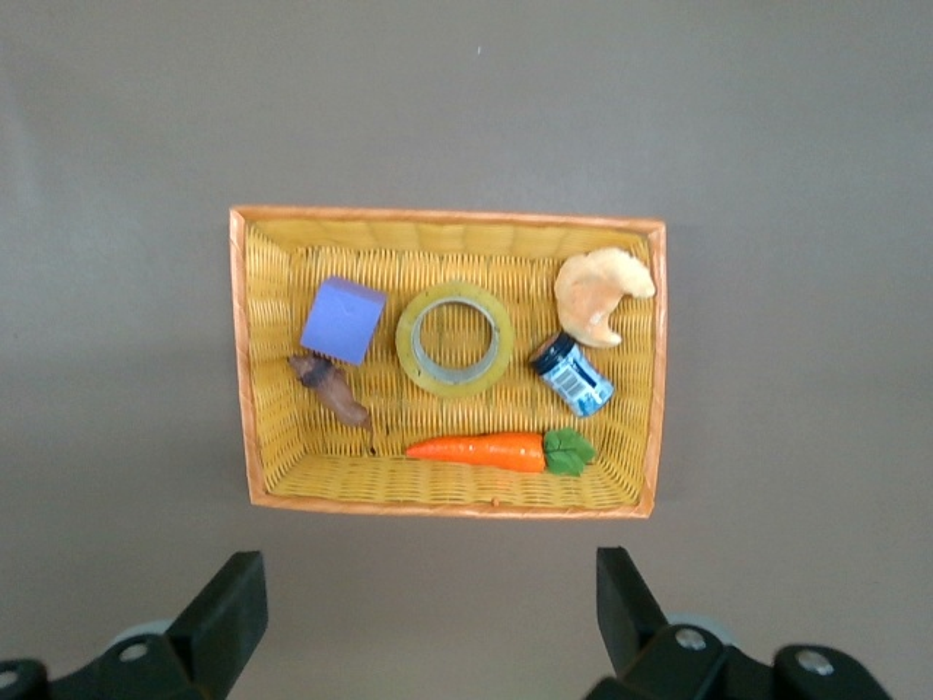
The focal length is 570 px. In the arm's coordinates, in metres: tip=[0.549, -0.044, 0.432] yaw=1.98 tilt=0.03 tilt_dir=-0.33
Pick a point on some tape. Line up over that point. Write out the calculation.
Tape: pixel (448, 382)
Going straight down, the gripper lands at: (463, 354)
Gap right in the image ≈ -0.014 m
Gap up in the image ≈ -0.023 m
Image right, in the arm's axes = (cos(yaw), sin(yaw)) = (cos(1.98), sin(1.98)) = (-0.398, 0.917)
Image up, in the arm's axes = (-sin(yaw), cos(yaw)) = (-0.917, -0.398)
Move = gap right × image right + gap up × image up = -0.014 × (-0.398, 0.917) + (-0.023) × (-0.917, -0.398) = (0.027, -0.004) m
Target = tip + move = (0.549, -0.044) + (0.027, -0.004) = (0.576, -0.048) m
Length of the move = √(0.027² + (-0.004)²) = 0.027 m
Lined up already (within 0.02 m)? 0.027 ≥ 0.02, so no
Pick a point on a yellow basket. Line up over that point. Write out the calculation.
Yellow basket: pixel (309, 463)
Going straight down, the gripper lands at: (463, 354)
Gap right in the image ≈ -0.159 m
Gap up in the image ≈ -0.109 m
Image right, in the arm's axes = (cos(yaw), sin(yaw)) = (cos(1.98), sin(1.98)) = (-0.398, 0.917)
Image up, in the arm's axes = (-sin(yaw), cos(yaw)) = (-0.917, -0.398)
Move = gap right × image right + gap up × image up = -0.159 × (-0.398, 0.917) + (-0.109) × (-0.917, -0.398) = (0.163, -0.102) m
Target = tip + move = (0.549, -0.044) + (0.163, -0.102) = (0.712, -0.146) m
Length of the move = √(0.163² + (-0.102)²) = 0.192 m
Lined up already (within 0.02 m)? 0.192 ≥ 0.02, so no
